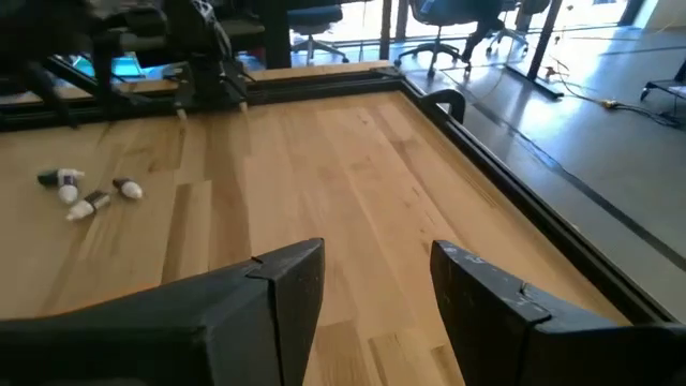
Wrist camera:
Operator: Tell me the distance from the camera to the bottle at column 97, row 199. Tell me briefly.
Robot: I'd estimate 41.3 cm.
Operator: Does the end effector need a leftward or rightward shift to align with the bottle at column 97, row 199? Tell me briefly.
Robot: The answer is left.
